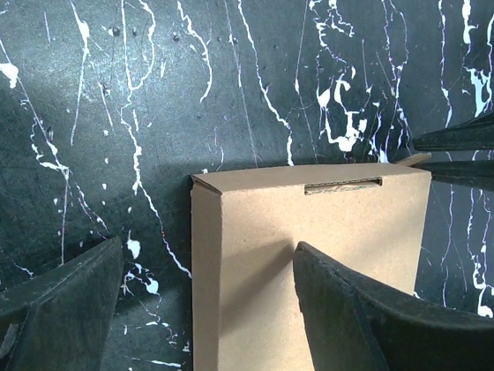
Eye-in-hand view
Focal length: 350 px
What direction, left or right, puts the gripper in line with the cardboard @ (x=362, y=212)? right
Estimate how much forward motion is left before the fingertips come level with the cardboard @ (x=362, y=212). (in inches) Round it. Just the number. 1
